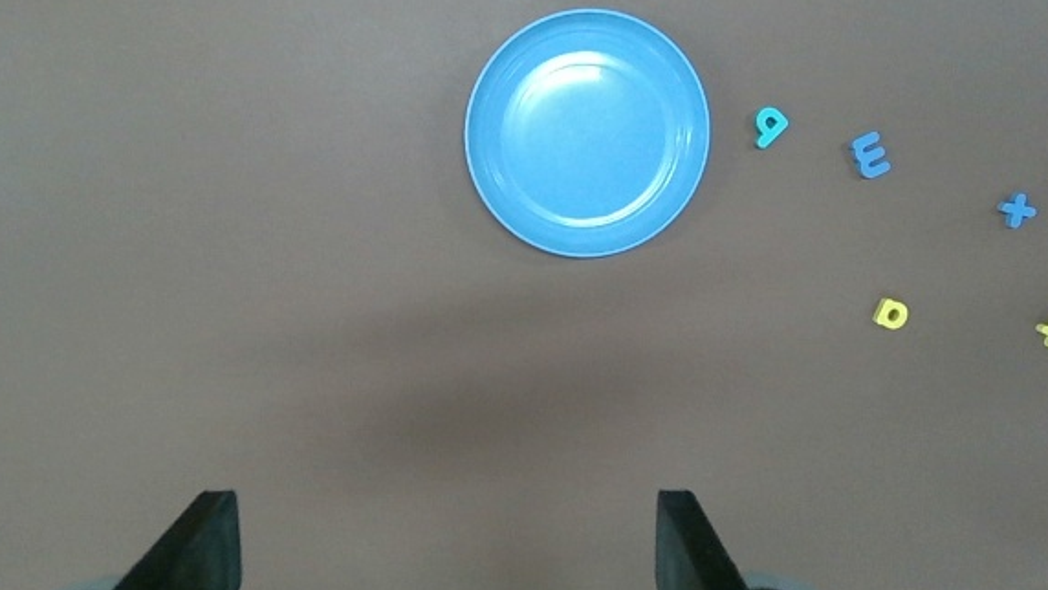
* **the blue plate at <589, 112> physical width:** 19.4 centimetres
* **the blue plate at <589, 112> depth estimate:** 58.2 centimetres
